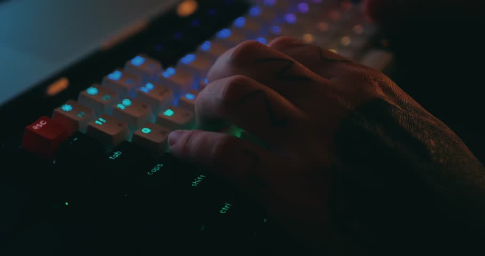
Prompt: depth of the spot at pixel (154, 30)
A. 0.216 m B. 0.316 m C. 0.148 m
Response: B. 0.316 m

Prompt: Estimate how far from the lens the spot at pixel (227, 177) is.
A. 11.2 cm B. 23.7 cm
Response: B. 23.7 cm

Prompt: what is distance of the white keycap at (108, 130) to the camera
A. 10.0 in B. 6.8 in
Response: A. 10.0 in

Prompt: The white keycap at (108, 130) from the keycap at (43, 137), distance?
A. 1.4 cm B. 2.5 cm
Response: B. 2.5 cm

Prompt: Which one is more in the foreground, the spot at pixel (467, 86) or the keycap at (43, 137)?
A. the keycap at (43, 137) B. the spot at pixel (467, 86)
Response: A. the keycap at (43, 137)

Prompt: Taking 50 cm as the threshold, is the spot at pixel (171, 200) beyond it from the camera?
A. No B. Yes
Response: A. No

